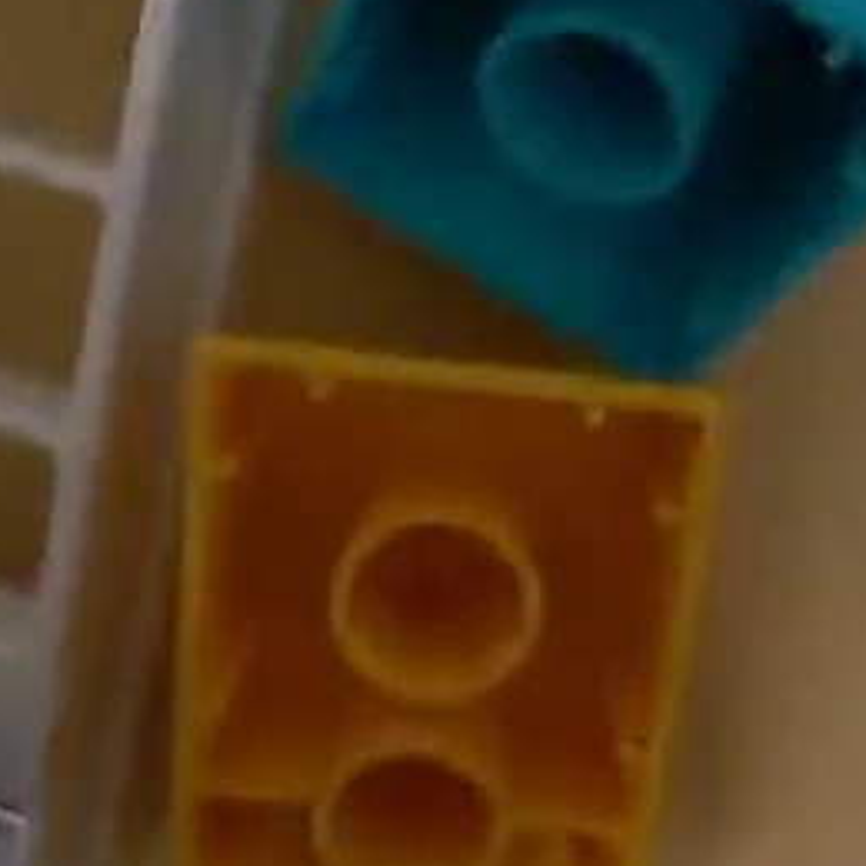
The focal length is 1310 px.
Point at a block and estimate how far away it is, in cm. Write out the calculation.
Location: (447, 554)
Edges: (178, 761), (659, 809)
Span in the image = √((659 - 178)² + (809 - 761)²) = 483 px
Real span ≈ 3.2 cm
Distance = focal length · real span / span in the image = 1310 · 3.2 / 483 = 8.7 cm
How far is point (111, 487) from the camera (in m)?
0.094
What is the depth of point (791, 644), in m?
0.112
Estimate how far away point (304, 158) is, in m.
0.087
